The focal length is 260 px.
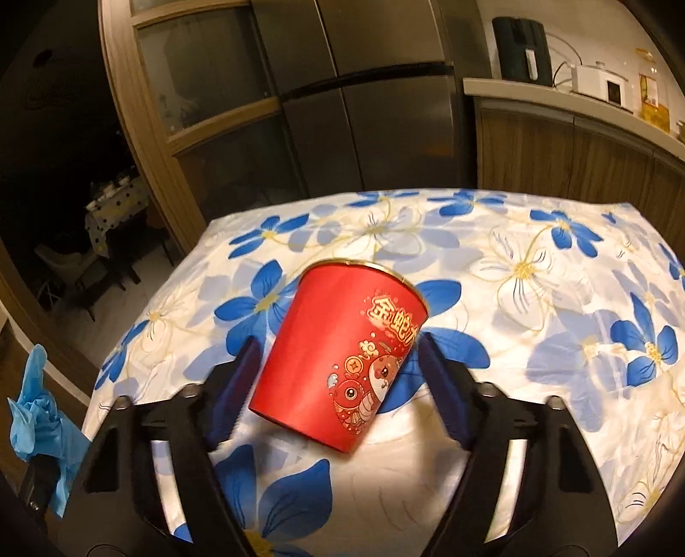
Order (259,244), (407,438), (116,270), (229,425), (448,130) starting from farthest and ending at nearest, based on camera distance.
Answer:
(116,270) > (448,130) > (259,244) > (407,438) > (229,425)

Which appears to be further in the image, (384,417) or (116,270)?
(116,270)

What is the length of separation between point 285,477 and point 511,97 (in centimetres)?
84.9

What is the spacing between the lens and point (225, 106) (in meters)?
0.84

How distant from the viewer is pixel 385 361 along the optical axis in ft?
0.35

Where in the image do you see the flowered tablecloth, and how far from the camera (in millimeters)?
[534,274], 167 millimeters

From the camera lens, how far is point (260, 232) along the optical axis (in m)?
0.31

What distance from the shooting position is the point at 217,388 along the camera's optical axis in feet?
0.24

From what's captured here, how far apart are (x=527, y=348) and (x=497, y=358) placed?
0.02 meters

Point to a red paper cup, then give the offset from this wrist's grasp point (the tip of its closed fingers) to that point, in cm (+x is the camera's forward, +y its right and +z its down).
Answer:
[342,360], offset (-3.0, 0.0, -0.2)

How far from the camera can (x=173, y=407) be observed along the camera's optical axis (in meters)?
0.06

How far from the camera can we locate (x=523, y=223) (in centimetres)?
21.8

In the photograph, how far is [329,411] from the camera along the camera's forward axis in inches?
3.56

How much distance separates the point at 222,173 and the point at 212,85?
0.40 meters

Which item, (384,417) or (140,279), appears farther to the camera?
(140,279)

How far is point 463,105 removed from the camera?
0.56 m

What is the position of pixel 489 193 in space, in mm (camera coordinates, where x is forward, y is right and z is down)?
(299, 205, -108)

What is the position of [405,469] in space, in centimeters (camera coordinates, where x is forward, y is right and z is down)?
(9.7, 3.2, 9.6)

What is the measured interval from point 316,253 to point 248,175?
3.108ft
